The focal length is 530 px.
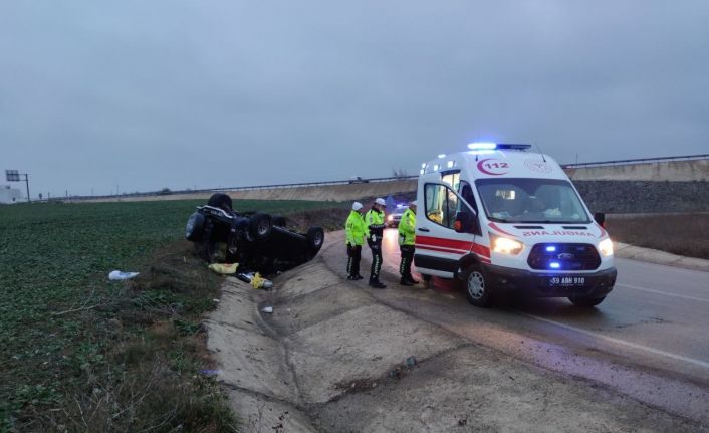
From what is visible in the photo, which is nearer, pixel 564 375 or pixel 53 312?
pixel 564 375

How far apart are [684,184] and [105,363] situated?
4632 centimetres

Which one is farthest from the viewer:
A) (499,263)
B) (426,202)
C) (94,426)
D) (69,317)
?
(426,202)

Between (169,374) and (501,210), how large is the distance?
5.64 metres

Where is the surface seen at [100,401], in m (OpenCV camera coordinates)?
(-1.85, 1.35, 3.85)

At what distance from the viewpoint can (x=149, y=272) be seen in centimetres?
974

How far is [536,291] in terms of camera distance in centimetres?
760

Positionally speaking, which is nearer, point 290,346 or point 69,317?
point 69,317

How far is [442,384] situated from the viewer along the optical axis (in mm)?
5523

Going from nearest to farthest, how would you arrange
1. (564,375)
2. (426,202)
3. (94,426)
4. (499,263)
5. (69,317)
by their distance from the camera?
(94,426), (564,375), (69,317), (499,263), (426,202)

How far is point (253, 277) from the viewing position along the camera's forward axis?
12414mm

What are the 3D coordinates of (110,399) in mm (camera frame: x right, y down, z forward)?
(-1870, 1404, 4047)

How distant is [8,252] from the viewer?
1297cm

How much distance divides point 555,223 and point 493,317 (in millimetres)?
1771

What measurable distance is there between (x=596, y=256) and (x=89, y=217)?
2964 centimetres

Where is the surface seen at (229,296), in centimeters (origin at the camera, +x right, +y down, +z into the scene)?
(-242, 156, 1020)

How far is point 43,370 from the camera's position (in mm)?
4801

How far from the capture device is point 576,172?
50.1 metres

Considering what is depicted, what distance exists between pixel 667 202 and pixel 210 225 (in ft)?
126

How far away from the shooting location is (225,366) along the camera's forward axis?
19.5ft

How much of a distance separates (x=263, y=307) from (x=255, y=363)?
12.6ft

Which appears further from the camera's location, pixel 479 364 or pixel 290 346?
pixel 290 346

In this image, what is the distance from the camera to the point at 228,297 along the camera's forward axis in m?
10.1
